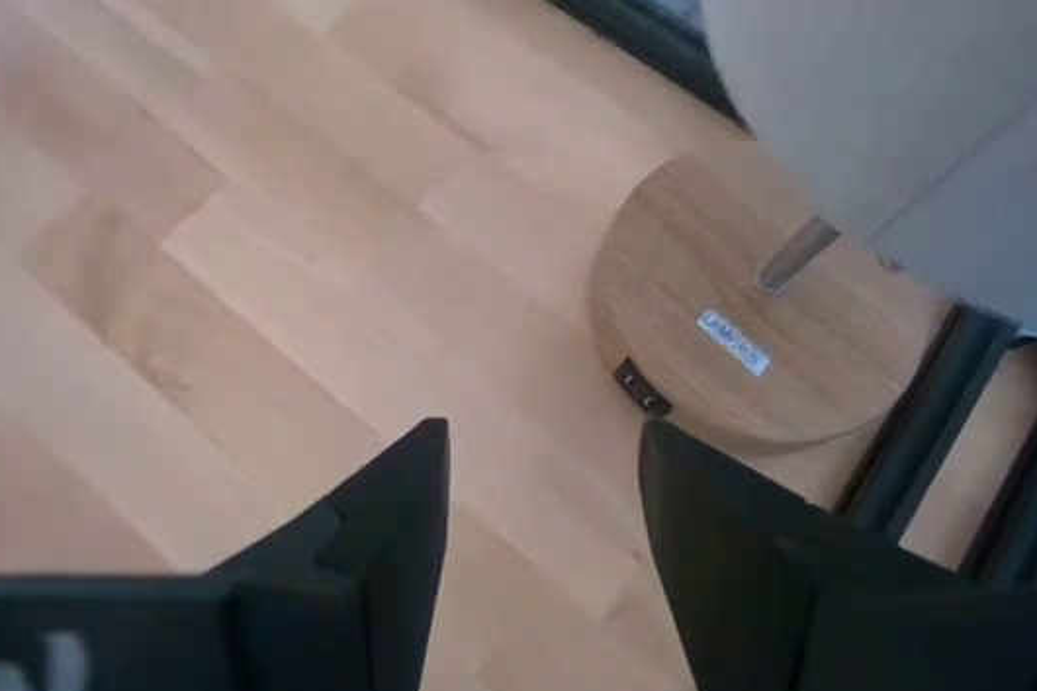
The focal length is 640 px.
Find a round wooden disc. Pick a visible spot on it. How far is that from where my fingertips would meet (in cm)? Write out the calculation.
Where the fingertips would meet: pixel (555, 459), depth ~ 10.9 cm
Round wooden disc: pixel (836, 331), depth ~ 26.3 cm
Ahead = object depth - fingertip depth = 26.3 - 10.9 = 15.4 cm
Right of the fingertips ~ 13.1 cm
Down from the fingertips ~ -2.6 cm
Straight-line distance = sqrt(ahead**2 + right**2 + down**2) = sqrt(15.4**2 + 13.1**2 + (-2.6)**2) = 20.4 cm
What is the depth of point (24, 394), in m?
0.275
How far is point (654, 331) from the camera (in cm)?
26.1
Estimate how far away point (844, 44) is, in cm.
9.9
